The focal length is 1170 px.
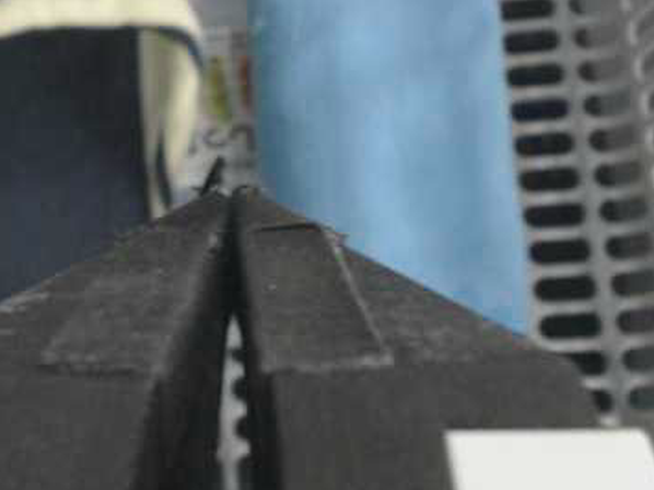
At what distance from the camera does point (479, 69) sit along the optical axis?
0.352 meters

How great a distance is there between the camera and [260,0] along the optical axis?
36.1 centimetres

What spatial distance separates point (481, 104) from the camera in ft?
1.149

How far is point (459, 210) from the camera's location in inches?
13.57

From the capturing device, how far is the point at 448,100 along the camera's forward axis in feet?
1.147

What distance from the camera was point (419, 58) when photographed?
351 mm

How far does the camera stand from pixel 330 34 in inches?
13.86

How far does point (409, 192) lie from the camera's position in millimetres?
343
